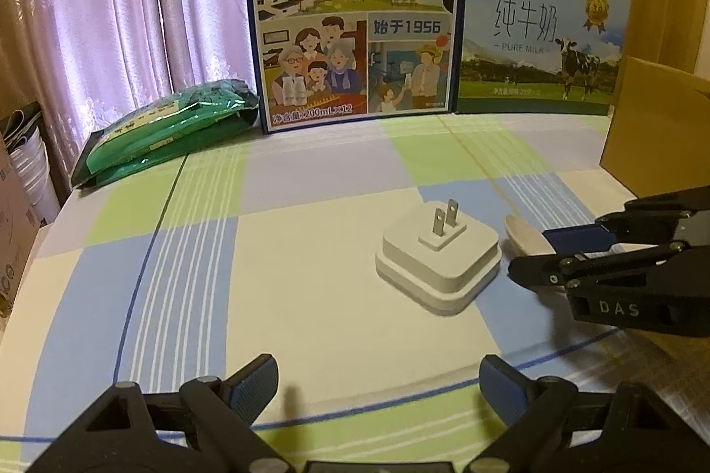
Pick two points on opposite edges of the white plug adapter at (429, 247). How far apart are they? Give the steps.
True size ≈ 6.5 cm
Edge pixels: (395, 222), (484, 287)
Apparent size = √((484 − 395)² + (287 − 222)²) = 110 px
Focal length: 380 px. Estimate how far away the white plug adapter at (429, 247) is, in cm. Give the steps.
Distance = focal length × true size / apparent size = 380 × 6.5 / 110 = 22.5 cm
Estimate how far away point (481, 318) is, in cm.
21.3
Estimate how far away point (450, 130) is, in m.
0.392
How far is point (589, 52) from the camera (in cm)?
39.5
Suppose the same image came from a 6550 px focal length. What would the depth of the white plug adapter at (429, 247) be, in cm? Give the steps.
Distance = focal length × true size / apparent size = 6550 × 6.5 / 110 = 387.0 cm
